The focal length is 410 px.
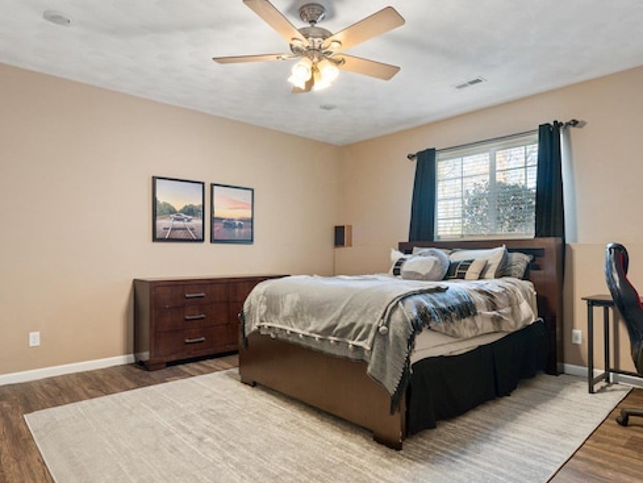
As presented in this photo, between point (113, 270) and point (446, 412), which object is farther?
point (113, 270)

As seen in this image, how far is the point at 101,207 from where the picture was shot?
402 cm

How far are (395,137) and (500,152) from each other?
1.46m

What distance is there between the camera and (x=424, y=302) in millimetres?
2448

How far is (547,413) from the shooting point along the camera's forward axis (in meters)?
2.79

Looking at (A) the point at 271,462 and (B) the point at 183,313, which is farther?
(B) the point at 183,313

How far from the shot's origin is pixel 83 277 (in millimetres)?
3886

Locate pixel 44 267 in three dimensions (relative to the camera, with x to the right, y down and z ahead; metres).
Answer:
(-2.48, 0.24, 3.66)

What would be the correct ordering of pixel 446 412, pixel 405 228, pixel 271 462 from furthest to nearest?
pixel 405 228, pixel 446 412, pixel 271 462

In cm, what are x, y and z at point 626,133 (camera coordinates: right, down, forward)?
(264, -93, 358)

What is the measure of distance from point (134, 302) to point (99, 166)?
1.38 meters

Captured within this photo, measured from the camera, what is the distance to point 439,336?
8.36ft

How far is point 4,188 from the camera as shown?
137 inches

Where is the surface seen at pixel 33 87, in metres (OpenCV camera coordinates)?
(-2.55, -1.36, 3.66)

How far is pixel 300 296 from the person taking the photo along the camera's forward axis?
2918 millimetres

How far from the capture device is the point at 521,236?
167 inches

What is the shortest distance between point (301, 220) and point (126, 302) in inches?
99.1

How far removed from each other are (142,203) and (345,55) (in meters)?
2.66

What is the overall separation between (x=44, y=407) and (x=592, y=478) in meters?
3.44

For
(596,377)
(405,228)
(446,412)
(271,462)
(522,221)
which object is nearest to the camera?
(271,462)

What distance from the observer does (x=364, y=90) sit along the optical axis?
161 inches

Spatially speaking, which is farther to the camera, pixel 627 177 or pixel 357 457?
pixel 627 177

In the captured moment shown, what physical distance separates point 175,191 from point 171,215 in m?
0.27
